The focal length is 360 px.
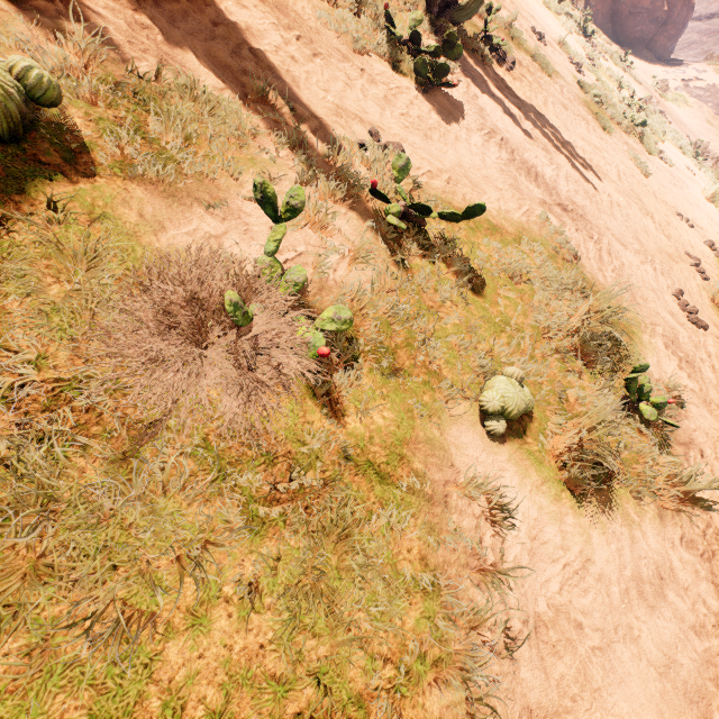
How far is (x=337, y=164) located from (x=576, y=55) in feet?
43.3

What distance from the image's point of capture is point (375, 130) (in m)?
3.21

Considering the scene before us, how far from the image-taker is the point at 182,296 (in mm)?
1457

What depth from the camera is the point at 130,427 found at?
1.34 metres

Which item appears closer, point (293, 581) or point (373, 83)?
point (293, 581)

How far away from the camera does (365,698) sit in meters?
1.33

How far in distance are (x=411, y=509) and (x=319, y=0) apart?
214 inches

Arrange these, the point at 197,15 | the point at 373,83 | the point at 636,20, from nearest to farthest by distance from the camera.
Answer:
the point at 197,15 → the point at 373,83 → the point at 636,20

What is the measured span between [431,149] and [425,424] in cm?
305

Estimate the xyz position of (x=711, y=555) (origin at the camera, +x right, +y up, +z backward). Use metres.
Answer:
(2.64, -1.47, -2.70)

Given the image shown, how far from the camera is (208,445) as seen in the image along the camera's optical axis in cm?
145

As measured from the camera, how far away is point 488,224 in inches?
137

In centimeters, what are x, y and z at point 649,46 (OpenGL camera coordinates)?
(1733, 1867, -2145)

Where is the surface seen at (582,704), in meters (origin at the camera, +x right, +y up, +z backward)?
(1.04, -1.61, -1.67)

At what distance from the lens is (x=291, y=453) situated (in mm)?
1609

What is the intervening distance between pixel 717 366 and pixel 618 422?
3.73 meters

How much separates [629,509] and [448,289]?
1982mm

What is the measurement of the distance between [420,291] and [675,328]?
4.10 metres

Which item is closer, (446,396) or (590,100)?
(446,396)

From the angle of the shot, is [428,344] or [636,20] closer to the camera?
[428,344]

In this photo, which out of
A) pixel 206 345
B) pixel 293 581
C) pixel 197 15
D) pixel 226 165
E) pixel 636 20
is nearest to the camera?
pixel 293 581

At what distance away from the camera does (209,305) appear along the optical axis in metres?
1.47

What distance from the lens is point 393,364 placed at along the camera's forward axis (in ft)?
6.67
